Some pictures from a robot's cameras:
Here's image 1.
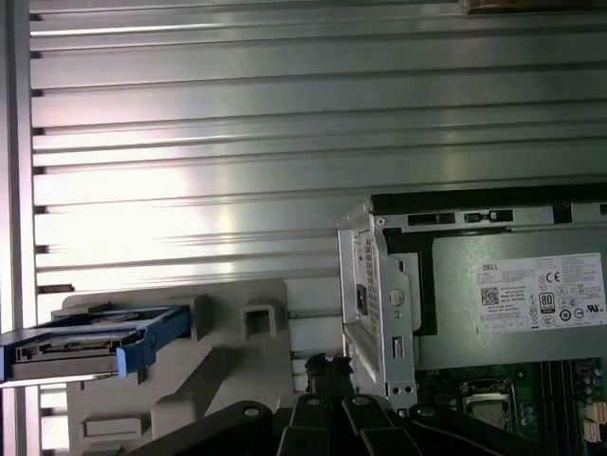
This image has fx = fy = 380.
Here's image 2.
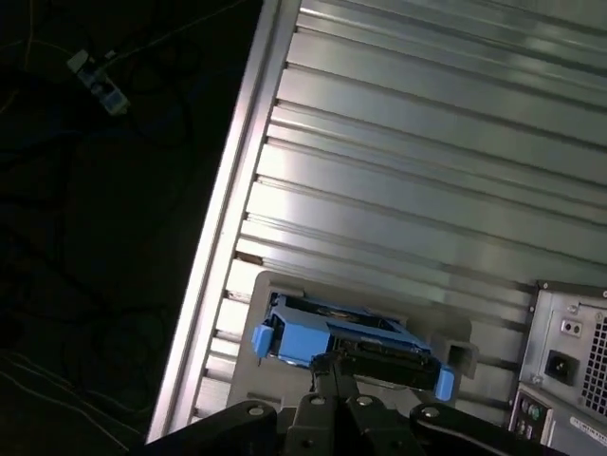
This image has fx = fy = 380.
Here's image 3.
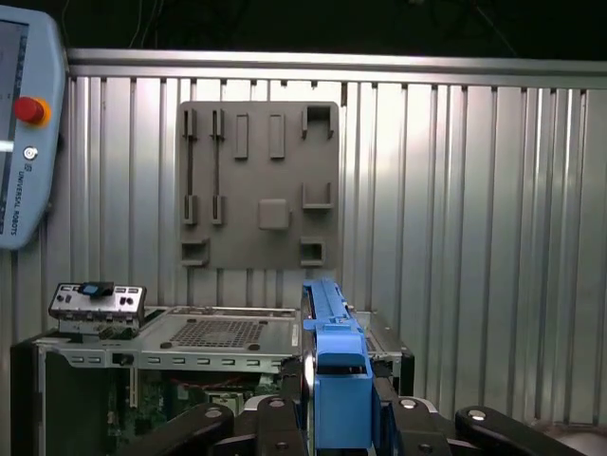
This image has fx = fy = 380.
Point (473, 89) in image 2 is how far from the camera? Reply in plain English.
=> The z-distance from the camera to point (473, 89) in image 2 is 383 mm.
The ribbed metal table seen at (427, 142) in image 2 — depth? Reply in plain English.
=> The ribbed metal table seen at (427, 142) in image 2 has a depth from the camera of 380 mm.
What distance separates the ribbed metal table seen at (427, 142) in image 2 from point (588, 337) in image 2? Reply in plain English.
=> The actual distance between the ribbed metal table seen at (427, 142) in image 2 and point (588, 337) in image 2 is close to 223 mm.
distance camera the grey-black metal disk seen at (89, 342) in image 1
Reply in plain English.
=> The estimated depth of the grey-black metal disk seen at (89, 342) in image 1 from the camera is 220 mm.
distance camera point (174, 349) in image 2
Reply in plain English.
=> The camera's distance to point (174, 349) in image 2 comes out to 366 mm.
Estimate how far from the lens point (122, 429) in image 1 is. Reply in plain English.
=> The camera sees point (122, 429) in image 1 at a depth of 346 mm.
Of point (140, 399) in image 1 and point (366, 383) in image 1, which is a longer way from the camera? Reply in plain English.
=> In terms of distance to the camera, between point (140, 399) in image 1 and point (366, 383) in image 1 the larger belongs to point (140, 399) in image 1.
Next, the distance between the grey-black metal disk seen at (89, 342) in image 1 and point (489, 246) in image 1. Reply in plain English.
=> As the crow flies, the grey-black metal disk seen at (89, 342) in image 1 to point (489, 246) in image 1 is 242 mm.
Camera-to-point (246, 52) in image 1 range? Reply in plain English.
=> From the lens, point (246, 52) in image 1 is about 382 mm away.
